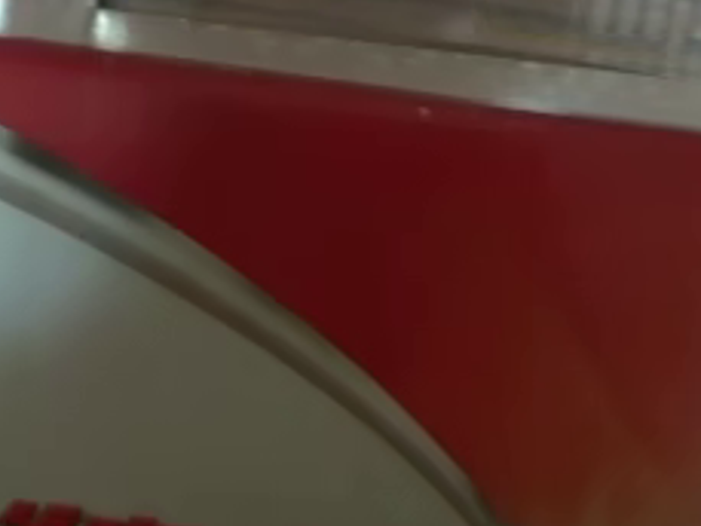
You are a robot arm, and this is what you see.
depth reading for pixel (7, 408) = 61 mm.
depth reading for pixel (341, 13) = 161 mm.
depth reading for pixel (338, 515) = 63 mm.
